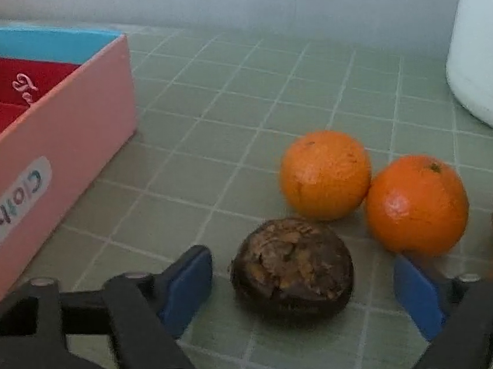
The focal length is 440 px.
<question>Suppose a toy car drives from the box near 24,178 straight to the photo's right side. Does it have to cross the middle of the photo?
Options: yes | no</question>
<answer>yes</answer>
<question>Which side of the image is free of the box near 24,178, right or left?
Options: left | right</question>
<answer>right</answer>
